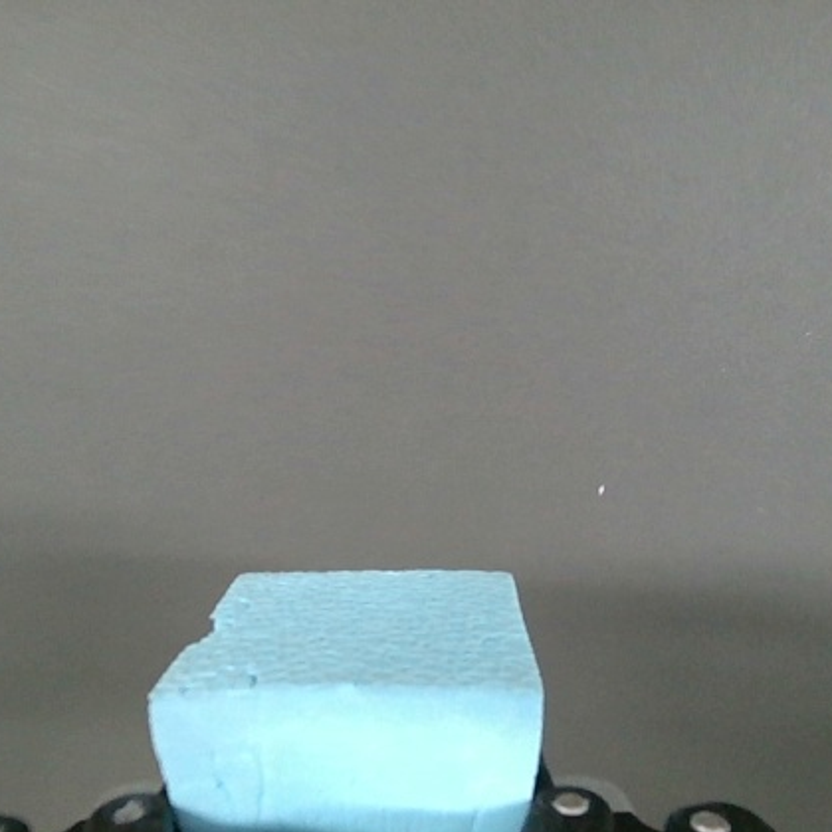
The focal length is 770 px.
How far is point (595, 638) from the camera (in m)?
0.370
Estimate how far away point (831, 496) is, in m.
0.359
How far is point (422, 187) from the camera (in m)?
0.331
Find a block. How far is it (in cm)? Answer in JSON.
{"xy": [347, 733], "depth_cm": 10.4}
